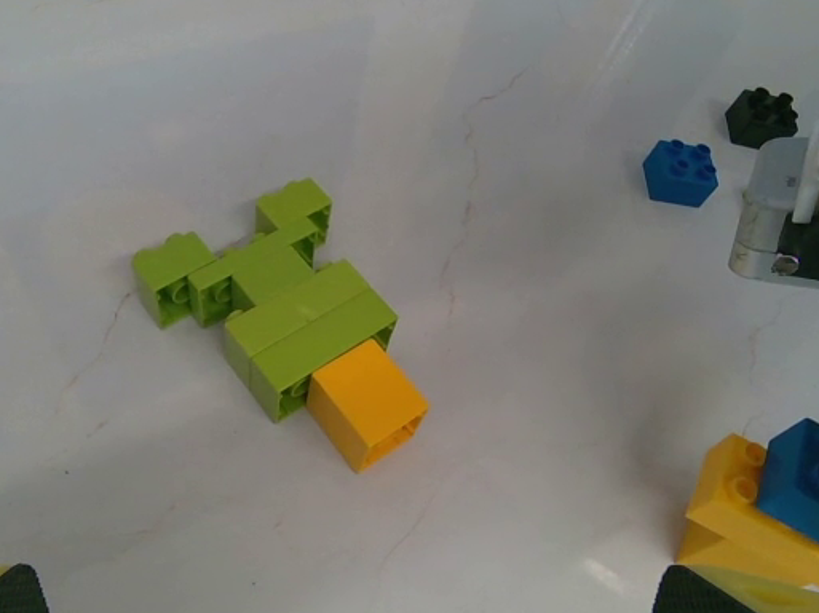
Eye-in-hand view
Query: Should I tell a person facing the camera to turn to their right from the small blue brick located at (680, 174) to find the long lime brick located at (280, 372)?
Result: Yes
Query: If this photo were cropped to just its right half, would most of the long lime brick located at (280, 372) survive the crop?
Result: No
